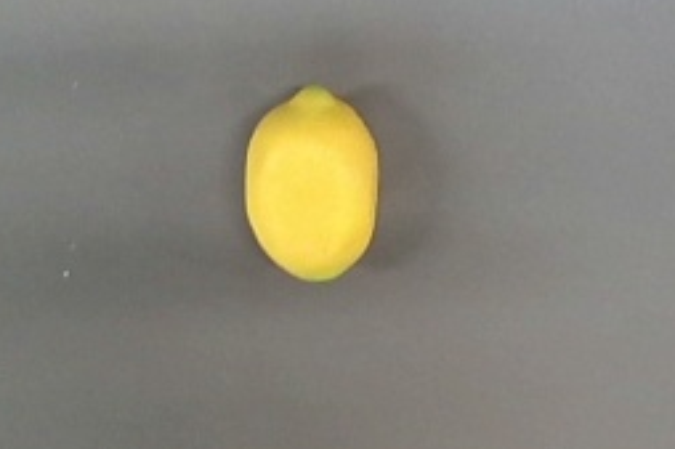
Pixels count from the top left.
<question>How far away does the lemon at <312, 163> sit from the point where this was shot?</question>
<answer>approx. 18.4 in</answer>
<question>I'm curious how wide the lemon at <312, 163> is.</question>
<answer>approx. 2.3 in</answer>
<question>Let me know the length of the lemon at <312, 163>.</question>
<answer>approx. 3.6 in</answer>
